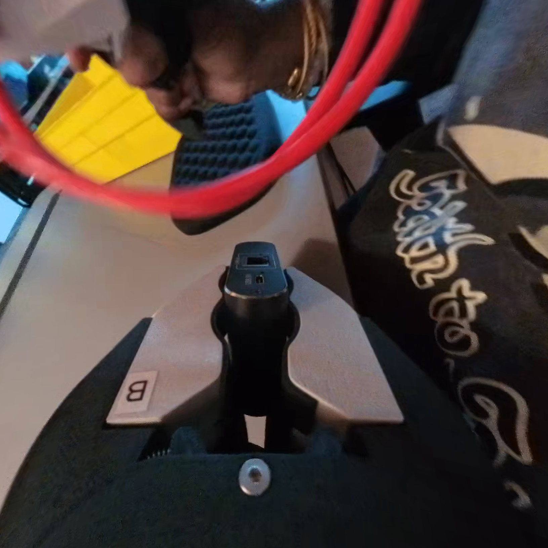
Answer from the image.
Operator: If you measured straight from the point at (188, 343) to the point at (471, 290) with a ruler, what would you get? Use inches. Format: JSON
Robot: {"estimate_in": 4.7}
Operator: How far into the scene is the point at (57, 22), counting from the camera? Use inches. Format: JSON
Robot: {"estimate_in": 4.0}
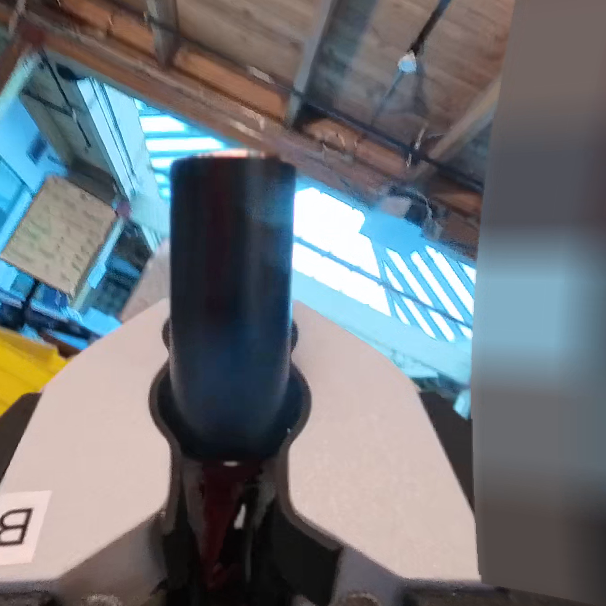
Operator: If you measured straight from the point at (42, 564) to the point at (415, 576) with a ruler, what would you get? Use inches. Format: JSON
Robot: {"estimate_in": 1.9}
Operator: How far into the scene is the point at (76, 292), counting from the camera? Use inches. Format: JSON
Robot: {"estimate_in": 58.0}
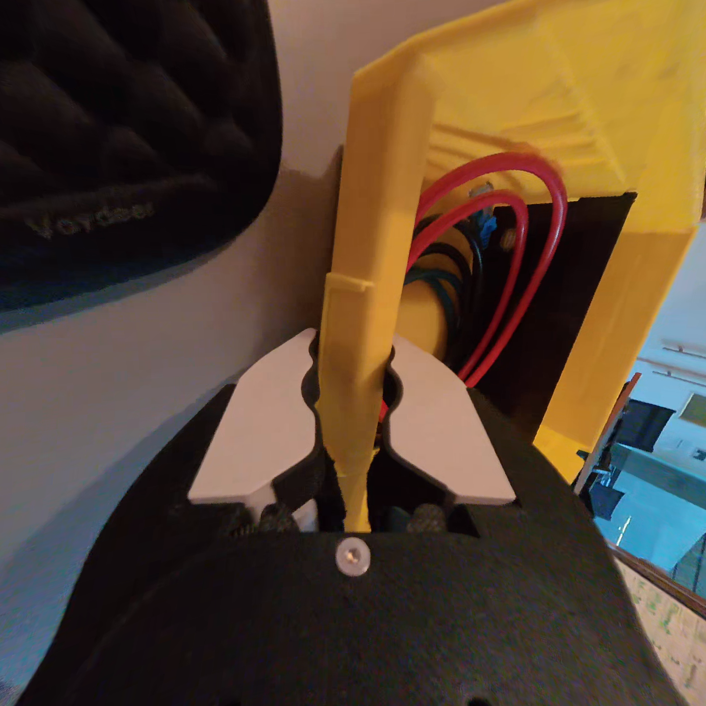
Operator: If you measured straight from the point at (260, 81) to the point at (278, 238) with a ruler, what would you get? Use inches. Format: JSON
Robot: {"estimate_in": 1.9}
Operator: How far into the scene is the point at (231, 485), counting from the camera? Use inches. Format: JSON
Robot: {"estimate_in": 2.5}
